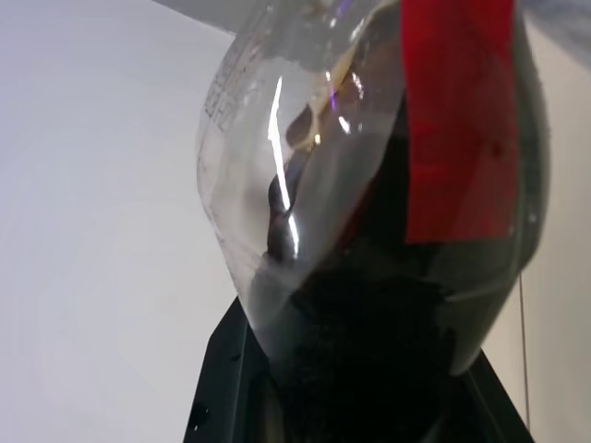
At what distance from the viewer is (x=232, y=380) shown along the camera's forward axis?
2.45 inches

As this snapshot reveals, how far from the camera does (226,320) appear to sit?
7.4 centimetres

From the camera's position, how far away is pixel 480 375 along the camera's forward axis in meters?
0.068
